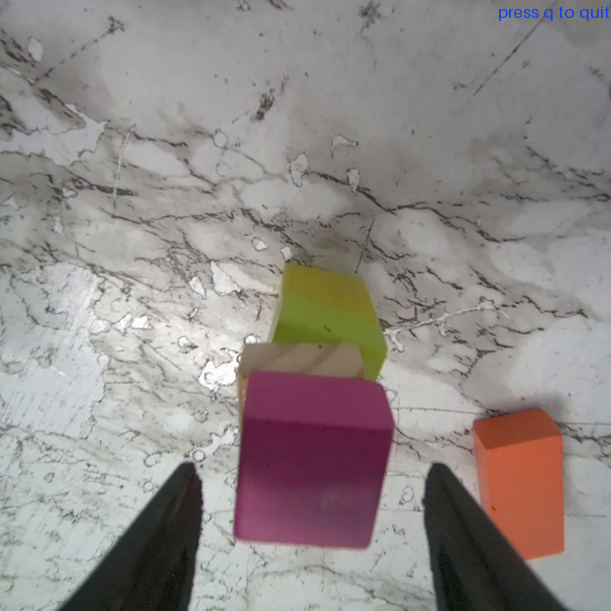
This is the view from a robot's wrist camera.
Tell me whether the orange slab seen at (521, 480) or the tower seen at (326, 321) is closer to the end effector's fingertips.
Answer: the tower
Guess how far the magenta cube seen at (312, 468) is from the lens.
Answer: 8.0 centimetres
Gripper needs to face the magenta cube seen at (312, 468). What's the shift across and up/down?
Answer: right: 0.0 centimetres and up: 1.6 centimetres
